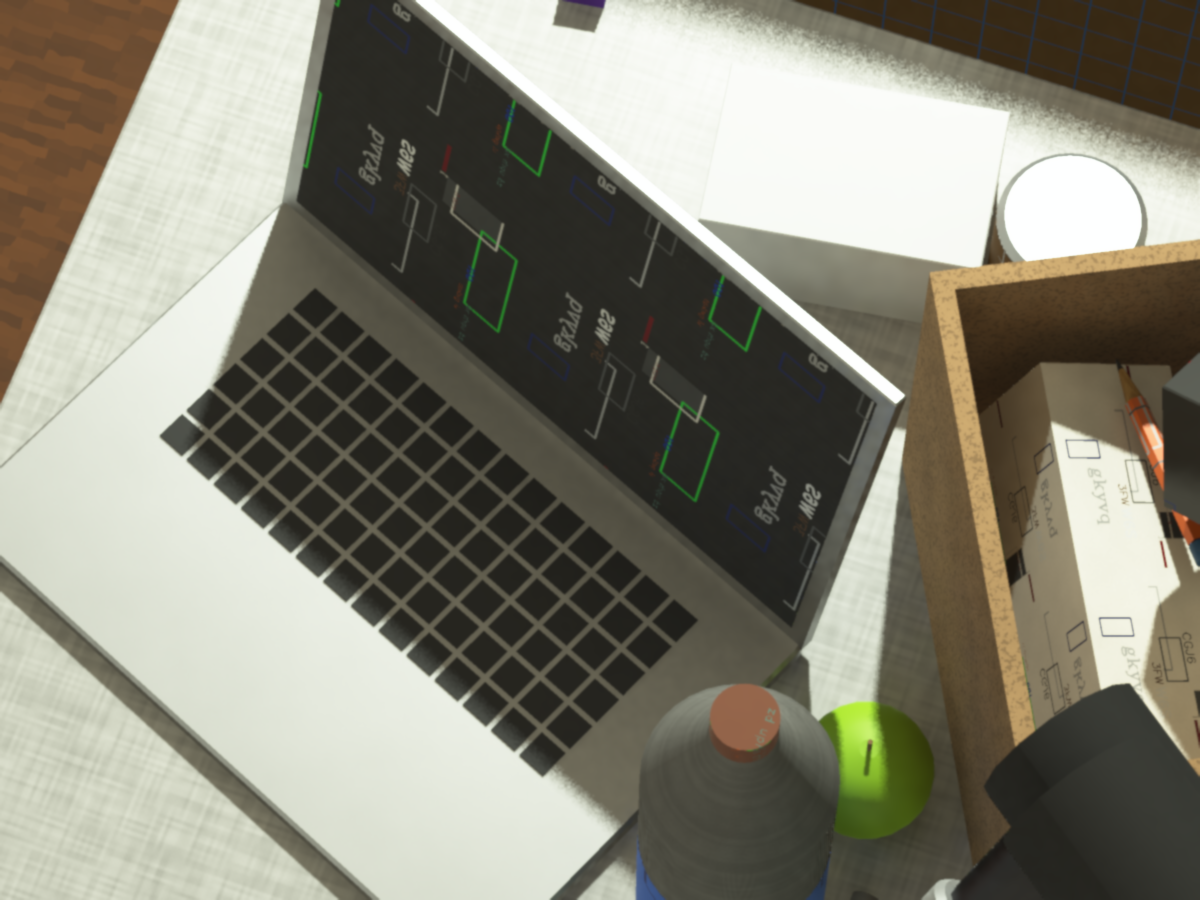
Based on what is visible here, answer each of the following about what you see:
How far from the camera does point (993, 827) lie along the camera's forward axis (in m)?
2.318

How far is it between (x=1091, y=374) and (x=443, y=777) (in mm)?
371

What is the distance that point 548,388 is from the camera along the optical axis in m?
2.467

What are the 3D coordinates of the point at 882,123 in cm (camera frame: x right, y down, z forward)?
(14.1, -16.3, 249.0)

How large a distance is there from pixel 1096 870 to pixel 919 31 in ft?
4.725

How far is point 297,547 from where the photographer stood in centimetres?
246.6

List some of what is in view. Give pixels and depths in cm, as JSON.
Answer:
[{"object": "bottle", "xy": [736, 800], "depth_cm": 214.2}, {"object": "box", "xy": [851, 188], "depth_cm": 247.5}]

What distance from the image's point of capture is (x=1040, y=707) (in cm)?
232.9

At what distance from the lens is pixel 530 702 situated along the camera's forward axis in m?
2.434

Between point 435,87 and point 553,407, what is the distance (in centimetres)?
18.9

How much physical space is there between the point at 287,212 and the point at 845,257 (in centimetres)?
28.9

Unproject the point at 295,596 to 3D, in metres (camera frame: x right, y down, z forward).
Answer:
(-0.150, 0.072, 2.456)

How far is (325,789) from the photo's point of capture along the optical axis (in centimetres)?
241.7

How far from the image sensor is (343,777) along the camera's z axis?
2419 millimetres

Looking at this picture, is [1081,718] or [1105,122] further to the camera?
[1105,122]

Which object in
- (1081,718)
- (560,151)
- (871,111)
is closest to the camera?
(1081,718)

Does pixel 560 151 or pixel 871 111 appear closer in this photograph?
pixel 560 151

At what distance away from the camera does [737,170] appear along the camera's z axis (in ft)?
8.133
